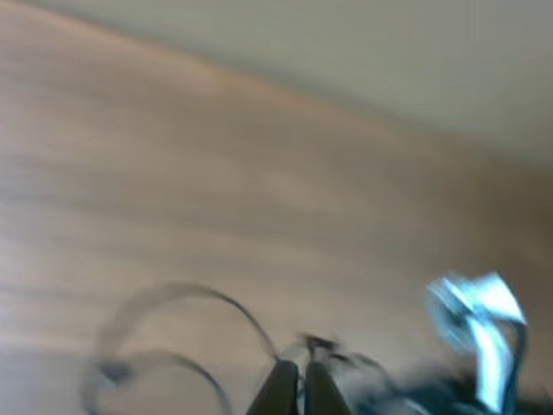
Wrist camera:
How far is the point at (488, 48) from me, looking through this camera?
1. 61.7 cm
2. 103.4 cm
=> 1
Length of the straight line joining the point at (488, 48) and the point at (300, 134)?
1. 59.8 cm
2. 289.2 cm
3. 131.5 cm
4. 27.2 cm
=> 4
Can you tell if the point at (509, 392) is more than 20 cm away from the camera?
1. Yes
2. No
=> 1
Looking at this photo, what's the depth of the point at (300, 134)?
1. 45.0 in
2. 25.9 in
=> 2
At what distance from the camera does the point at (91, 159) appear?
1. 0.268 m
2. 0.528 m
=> 2
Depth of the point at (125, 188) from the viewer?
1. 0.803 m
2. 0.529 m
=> 2
